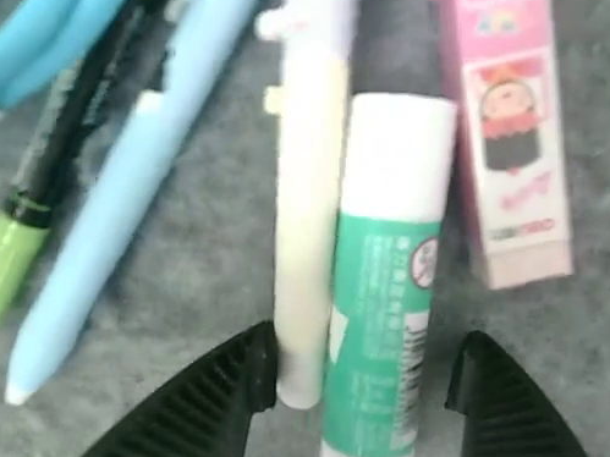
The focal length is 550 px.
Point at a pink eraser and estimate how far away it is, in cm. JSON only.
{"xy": [496, 44], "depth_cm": 10.3}
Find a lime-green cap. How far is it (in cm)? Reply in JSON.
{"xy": [12, 246], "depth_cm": 12.1}
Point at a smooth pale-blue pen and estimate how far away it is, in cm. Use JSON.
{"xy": [225, 1], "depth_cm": 10.9}
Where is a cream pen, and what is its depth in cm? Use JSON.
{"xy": [314, 23], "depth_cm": 10.5}
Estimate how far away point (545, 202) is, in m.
0.107
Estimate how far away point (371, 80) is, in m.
0.116
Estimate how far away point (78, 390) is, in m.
0.132
